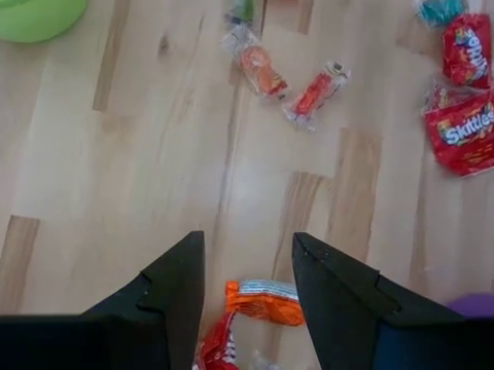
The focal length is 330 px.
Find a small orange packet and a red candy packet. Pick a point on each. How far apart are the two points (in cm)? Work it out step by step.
Small orange packet: pixel (263, 299), depth ≈ 26.7 cm
Red candy packet: pixel (467, 35), depth ≈ 31.5 cm
Gap in the image plane ≈ 31.0 cm
Depth gap = 31.5 - 26.7 = 4.8 cm
Straight-line distance = sqrt(gap in the image plane^2 + depth gap^2) = sqrt(31.0^2 + 4.8^2) = 31.4 cm
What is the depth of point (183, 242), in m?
0.096
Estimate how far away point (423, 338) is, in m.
0.049
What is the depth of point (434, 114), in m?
0.314
